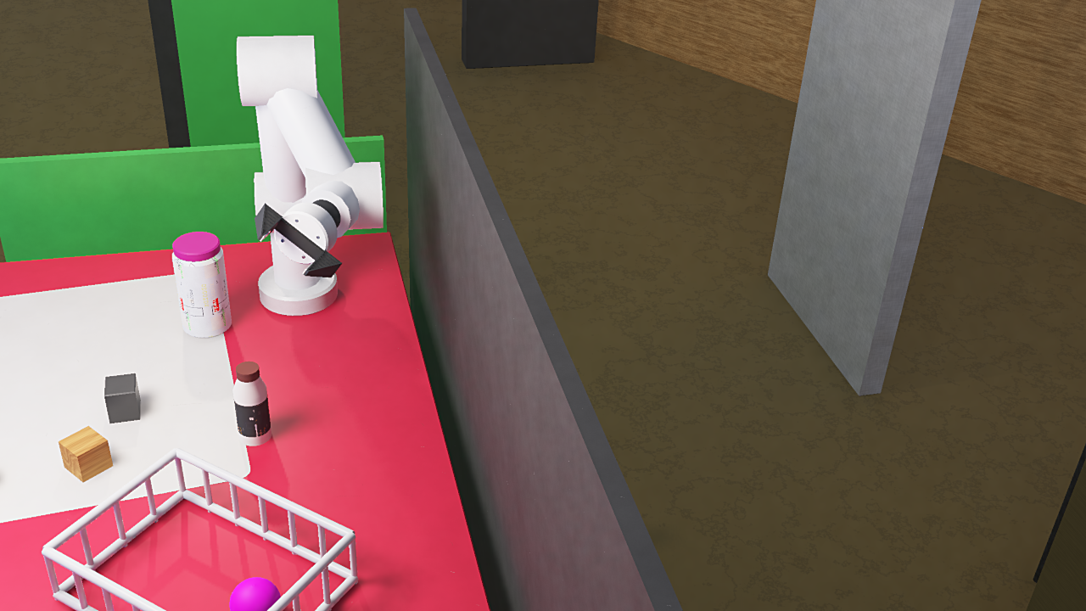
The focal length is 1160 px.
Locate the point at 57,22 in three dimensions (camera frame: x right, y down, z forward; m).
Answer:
(-2.161, -1.259, 5.168)

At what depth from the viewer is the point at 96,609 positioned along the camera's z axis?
4.311 ft

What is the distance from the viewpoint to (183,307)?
175.2cm

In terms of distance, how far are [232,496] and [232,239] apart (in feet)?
2.83

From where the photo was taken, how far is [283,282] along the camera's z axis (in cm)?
183.8

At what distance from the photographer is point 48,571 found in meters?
1.31

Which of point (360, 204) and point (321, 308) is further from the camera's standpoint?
point (321, 308)

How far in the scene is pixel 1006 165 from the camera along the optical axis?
4270 mm

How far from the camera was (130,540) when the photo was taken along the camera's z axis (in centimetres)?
141.2

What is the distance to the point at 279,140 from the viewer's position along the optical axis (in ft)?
5.45

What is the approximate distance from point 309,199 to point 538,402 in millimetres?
577

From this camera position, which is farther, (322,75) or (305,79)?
(322,75)

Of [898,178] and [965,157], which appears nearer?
[898,178]

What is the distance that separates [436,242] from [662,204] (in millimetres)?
2307

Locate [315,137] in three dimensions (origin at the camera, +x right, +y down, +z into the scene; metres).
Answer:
(-0.313, -0.231, 1.594)

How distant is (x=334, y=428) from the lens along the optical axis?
63.57 inches

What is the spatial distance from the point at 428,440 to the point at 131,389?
409 mm

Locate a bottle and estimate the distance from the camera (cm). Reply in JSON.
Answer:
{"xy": [251, 405], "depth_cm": 153.9}

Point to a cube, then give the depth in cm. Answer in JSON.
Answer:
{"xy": [86, 453], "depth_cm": 148.6}
